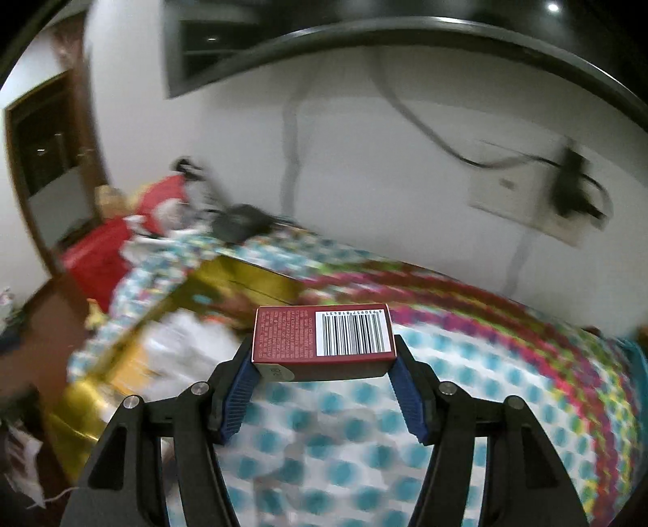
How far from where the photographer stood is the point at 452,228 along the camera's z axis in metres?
0.304

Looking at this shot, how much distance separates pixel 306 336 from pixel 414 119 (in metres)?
0.287

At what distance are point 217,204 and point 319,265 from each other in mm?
322

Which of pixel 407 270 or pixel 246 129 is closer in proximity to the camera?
pixel 407 270

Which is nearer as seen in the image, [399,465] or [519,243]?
[399,465]

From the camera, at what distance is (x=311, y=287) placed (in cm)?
34.2

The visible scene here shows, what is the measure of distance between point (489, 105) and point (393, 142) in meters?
0.140

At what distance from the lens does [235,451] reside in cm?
17.4

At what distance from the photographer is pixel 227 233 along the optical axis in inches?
17.06

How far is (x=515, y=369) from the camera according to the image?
0.687 feet

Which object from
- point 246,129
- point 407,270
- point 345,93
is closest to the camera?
point 345,93

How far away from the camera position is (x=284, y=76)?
0.968 ft

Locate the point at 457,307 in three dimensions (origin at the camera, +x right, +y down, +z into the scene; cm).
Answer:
(17.6, 4.2, 29.4)

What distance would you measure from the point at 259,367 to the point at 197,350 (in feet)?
0.441

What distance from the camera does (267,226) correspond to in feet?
1.510

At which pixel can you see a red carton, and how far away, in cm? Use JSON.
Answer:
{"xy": [322, 335], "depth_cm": 10.5}

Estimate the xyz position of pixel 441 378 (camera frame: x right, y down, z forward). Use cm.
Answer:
(12.1, 10.6, 22.1)

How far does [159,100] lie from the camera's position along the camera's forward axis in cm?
47.2
